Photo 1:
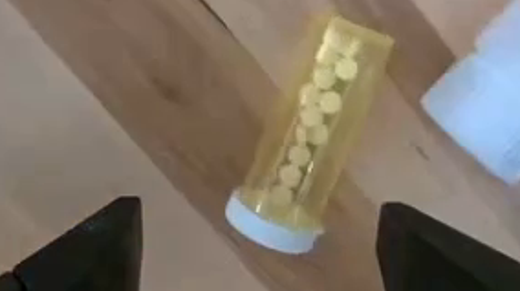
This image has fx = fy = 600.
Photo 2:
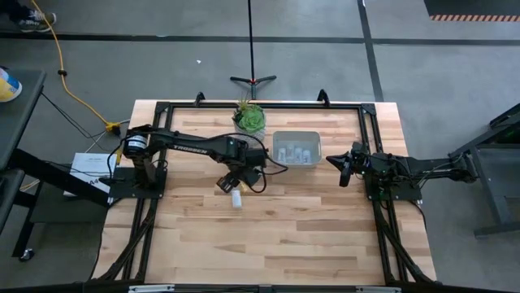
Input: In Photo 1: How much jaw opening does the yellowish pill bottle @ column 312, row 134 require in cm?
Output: 2.7
